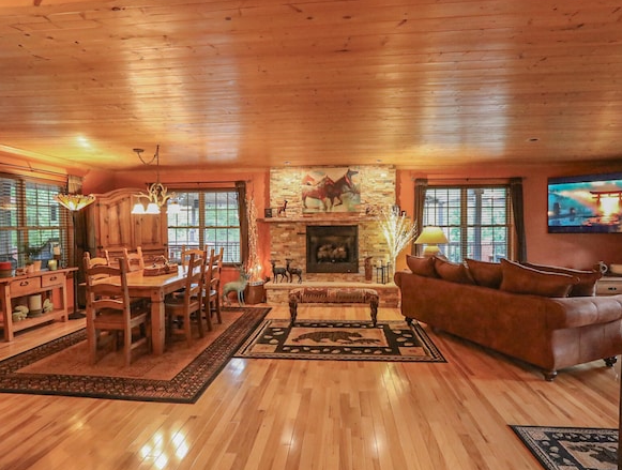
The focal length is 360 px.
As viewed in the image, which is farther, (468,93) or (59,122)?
(59,122)

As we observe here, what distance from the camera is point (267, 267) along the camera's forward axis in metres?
7.13

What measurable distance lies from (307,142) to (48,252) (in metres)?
4.50

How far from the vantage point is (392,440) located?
232 cm

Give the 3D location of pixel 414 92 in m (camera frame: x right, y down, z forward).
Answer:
(0.89, -1.22, 3.08)

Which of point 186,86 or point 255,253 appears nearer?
point 186,86

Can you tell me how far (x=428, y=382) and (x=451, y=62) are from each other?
261 centimetres

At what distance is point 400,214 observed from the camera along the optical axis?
682 centimetres

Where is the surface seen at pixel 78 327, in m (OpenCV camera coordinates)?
(-3.31, 1.31, 5.06)

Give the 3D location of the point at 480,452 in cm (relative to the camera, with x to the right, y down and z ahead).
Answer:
(104, 134, 220)

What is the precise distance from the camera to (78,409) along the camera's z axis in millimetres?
2729

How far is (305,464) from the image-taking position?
2089 millimetres

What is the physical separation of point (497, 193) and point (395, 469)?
6115mm

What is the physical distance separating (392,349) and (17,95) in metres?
4.35

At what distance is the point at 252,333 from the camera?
15.3 ft

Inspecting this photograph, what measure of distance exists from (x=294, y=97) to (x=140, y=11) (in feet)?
4.97

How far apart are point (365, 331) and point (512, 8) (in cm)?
377

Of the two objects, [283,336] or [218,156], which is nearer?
[283,336]

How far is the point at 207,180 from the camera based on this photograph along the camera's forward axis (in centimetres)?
713

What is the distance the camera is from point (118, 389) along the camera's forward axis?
3.05 metres

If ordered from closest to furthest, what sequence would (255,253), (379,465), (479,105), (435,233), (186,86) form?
(379,465) < (186,86) < (479,105) < (435,233) < (255,253)

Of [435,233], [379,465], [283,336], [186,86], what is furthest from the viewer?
[435,233]

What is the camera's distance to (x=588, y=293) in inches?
132
